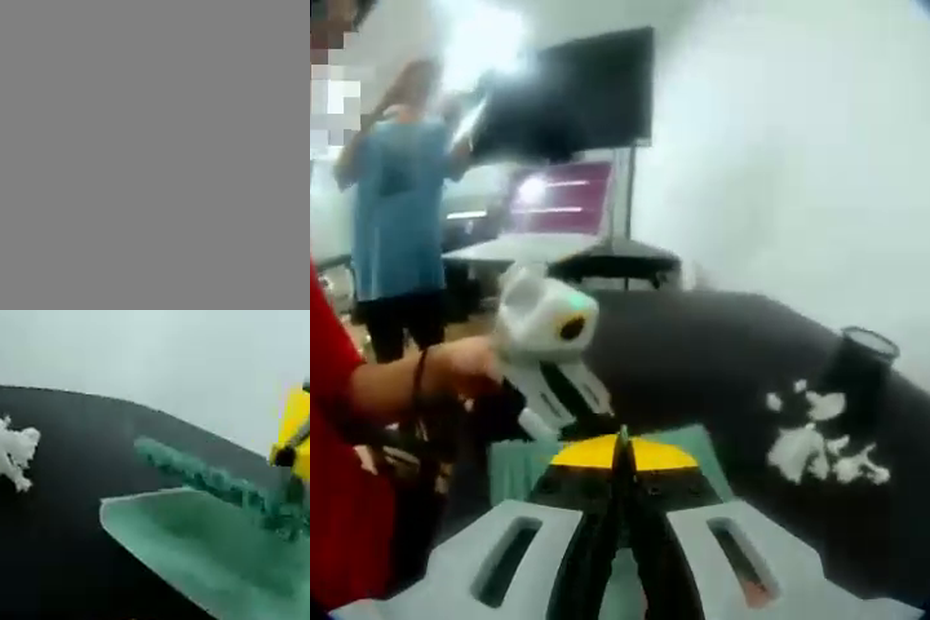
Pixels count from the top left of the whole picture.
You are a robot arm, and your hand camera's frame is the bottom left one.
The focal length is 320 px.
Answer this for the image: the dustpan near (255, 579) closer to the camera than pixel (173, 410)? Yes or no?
Yes
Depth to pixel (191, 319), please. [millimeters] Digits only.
790
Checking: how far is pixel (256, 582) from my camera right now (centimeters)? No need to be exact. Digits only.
19
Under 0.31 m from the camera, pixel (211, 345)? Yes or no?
No
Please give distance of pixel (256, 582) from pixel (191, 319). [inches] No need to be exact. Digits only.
30
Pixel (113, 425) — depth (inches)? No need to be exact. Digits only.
20
